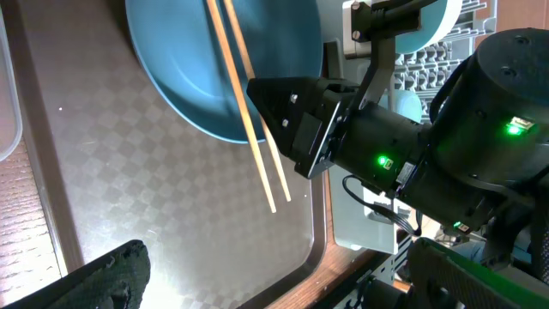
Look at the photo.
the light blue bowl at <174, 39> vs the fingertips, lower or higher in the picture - Higher.
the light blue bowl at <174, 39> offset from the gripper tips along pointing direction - 198 millimeters.
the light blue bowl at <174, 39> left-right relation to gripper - Left.
